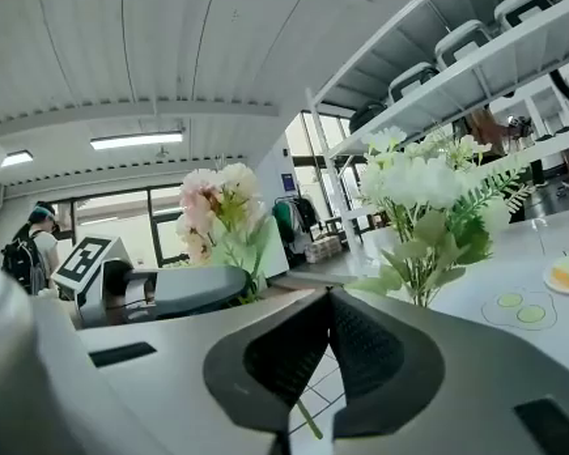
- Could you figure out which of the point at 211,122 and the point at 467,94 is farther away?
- The point at 211,122.
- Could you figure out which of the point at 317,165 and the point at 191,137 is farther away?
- The point at 317,165.
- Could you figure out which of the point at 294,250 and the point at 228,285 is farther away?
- The point at 294,250.
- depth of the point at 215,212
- 21 centimeters.
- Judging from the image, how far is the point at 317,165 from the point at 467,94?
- 409 centimeters.
